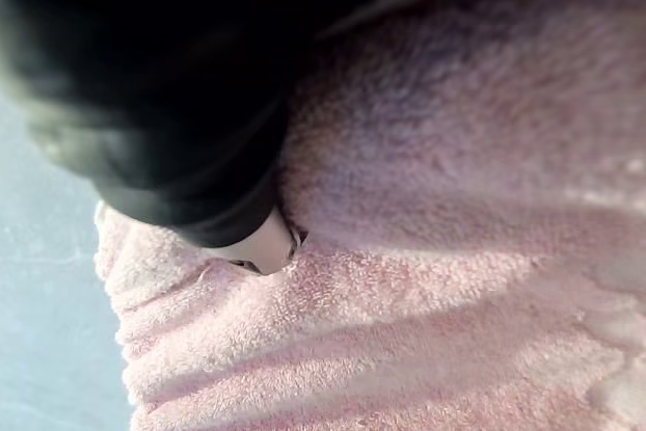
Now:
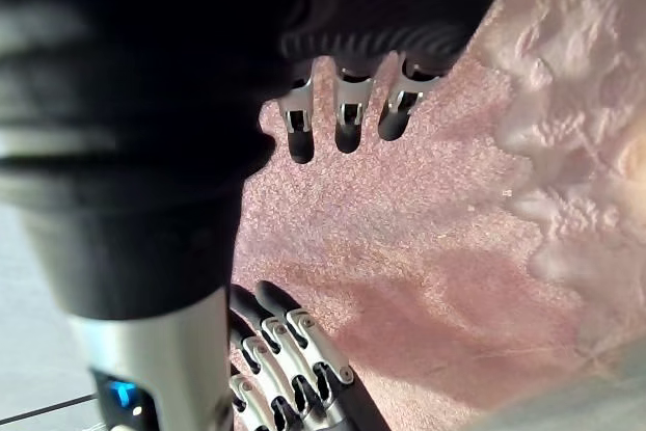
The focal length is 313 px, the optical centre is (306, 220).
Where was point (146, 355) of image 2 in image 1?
moved
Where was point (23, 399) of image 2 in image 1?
out of view
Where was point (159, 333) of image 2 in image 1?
moved
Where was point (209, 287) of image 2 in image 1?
on the gripper
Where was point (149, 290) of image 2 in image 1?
on the gripper
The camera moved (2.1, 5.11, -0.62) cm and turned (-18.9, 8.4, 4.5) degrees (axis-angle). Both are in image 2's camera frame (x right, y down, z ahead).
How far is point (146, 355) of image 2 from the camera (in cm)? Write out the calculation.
In image 1: it moved, so can't triangulate
Depth ~ 6.2 cm
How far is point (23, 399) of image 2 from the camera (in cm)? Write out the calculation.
In image 1: out of view, so can't triangulate
Depth ~ 31.9 cm
